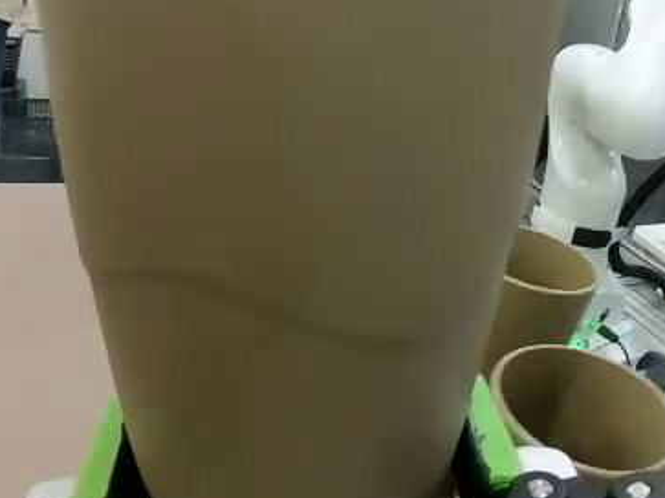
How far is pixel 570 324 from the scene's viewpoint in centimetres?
36.0

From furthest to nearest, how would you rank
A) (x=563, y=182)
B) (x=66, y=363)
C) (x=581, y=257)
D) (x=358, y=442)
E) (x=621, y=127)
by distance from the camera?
(x=563, y=182) > (x=621, y=127) > (x=66, y=363) > (x=581, y=257) > (x=358, y=442)

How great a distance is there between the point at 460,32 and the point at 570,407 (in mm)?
277

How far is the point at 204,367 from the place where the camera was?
86mm

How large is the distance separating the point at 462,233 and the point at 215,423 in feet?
0.142

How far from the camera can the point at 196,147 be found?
0.069 m

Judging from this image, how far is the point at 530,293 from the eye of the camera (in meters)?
0.347

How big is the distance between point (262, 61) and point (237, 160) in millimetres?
11

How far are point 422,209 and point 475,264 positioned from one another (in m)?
0.014

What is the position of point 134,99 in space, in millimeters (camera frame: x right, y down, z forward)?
(-21, -16, 67)

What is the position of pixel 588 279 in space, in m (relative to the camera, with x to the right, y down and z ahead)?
(0.152, 0.020, 0.376)

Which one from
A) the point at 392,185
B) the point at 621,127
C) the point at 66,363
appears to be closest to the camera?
the point at 392,185

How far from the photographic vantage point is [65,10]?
0.065 meters

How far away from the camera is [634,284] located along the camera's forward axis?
105.8 cm

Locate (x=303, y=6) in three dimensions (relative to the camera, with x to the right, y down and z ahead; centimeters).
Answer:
(-0.3, -2.3, 6.0)

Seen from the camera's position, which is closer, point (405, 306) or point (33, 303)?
point (405, 306)

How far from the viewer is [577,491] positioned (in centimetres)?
10.3

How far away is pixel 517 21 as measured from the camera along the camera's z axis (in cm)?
6.6

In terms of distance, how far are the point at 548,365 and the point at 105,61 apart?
27.3 cm

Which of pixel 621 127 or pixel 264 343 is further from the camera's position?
pixel 621 127

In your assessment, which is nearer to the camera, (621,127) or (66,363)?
(66,363)

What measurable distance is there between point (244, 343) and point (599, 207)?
767 mm

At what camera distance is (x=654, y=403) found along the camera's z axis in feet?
0.879
